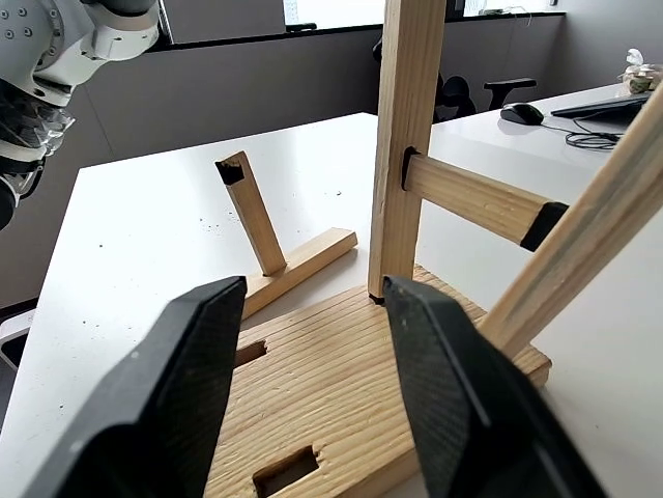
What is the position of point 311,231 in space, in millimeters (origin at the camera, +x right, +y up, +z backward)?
(-19, 45, -409)

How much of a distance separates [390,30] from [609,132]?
0.716 m

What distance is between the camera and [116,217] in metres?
0.490

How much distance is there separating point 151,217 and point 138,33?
27.8cm

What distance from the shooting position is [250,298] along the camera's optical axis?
293 mm

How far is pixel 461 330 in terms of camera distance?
67 millimetres

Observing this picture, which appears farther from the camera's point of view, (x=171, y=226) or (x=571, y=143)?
(x=571, y=143)

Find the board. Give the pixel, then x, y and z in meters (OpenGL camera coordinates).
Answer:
(352, 416), at (0.016, -0.087, -0.183)

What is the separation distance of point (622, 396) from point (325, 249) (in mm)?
260

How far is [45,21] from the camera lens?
0.728 ft

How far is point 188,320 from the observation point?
0.070m

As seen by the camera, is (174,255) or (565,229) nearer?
(565,229)

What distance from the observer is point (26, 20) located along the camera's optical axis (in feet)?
0.712

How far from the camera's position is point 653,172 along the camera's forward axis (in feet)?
0.341

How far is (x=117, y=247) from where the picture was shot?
1.371 ft

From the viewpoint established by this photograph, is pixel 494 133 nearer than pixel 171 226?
No

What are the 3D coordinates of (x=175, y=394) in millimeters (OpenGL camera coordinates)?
(-28, -24, -59)

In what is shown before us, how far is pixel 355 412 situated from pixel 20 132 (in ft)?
1.170

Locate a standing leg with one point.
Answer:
[403,136]
